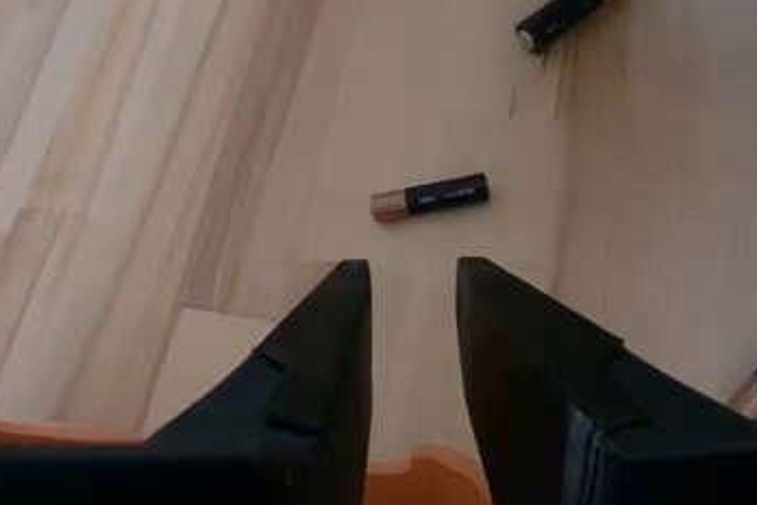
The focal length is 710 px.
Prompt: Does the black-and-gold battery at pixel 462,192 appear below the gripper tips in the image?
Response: no

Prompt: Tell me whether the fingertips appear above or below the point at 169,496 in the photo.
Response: above

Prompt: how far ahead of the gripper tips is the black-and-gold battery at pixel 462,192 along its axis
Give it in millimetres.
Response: 138 millimetres

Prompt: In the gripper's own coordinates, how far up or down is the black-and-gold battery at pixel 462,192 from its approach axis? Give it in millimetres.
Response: 38 millimetres down

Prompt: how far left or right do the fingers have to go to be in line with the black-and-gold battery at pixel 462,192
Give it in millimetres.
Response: 33 millimetres right

